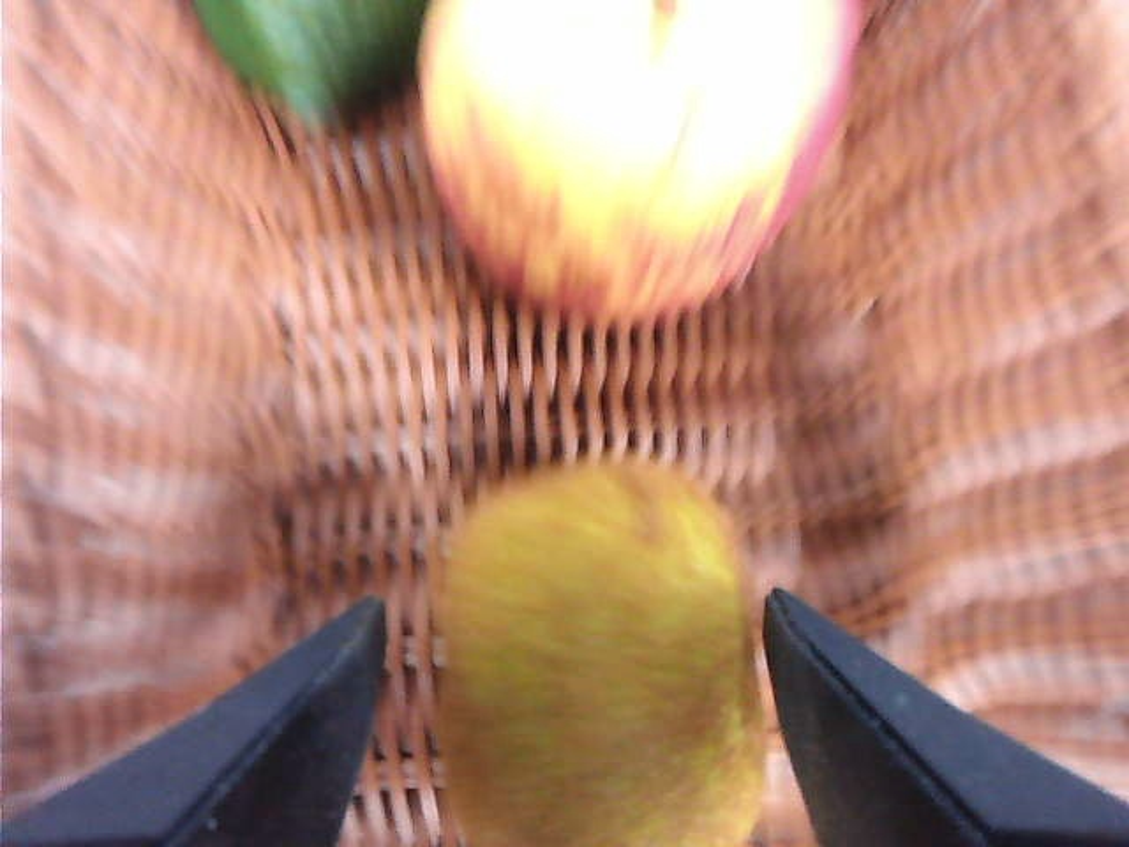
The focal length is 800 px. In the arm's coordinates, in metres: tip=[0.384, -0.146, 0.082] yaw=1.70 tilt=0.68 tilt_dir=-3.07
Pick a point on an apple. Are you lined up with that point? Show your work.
Apple: at (635, 143)
Where the gripper would land, going straight down: (584, 617)
Error right in the picture ≈ 0.006 m
Error up in the picture ≈ 0.065 m
Picture right, in the arm's axes = (cos(yaw), sin(yaw)) = (cos(1.70), sin(1.70)) = (-0.129, 0.992)
Picture up, in the arm's axes = (-sin(yaw), cos(yaw)) = (-0.992, -0.129)
Move = error right × picture right + error up × picture up = 0.006 × (-0.129, 0.992) + 0.065 × (-0.992, -0.129) = (-0.065, -0.002) m
Goal = tip + move = (0.384, -0.146) + (-0.065, -0.002) = (0.319, -0.148) m
Length of the move = √((-0.065)² + (-0.002)²) = 0.065 m
Lined up (within 0.02 m)? 0.065 ≥ 0.02, so no
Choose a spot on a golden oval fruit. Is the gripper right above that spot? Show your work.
Golden oval fruit: at (600, 655)
Where the gripper would land, going straight down: (584, 617)
Error right in the picture ≈ 0.002 m
Error up in the picture ≈ -0.006 m
Picture right, in the arm's axes = (cos(yaw), sin(yaw)) = (cos(1.70), sin(1.70)) = (-0.129, 0.992)
Picture up, in the arm's axes = (-sin(yaw), cos(yaw)) = (-0.992, -0.129)
Move = error right × picture right + error up × picture up = 0.002 × (-0.129, 0.992) + (-0.006) × (-0.992, -0.129) = (0.006, 0.003) m
Goal = tip + move = (0.384, -0.146) + (0.006, 0.003) = (0.390, -0.143) m
Length of the move = √(0.006² + 0.003²) = 0.007 m
Lined up (within 0.02 m)? 0.007 < 0.02, so yes
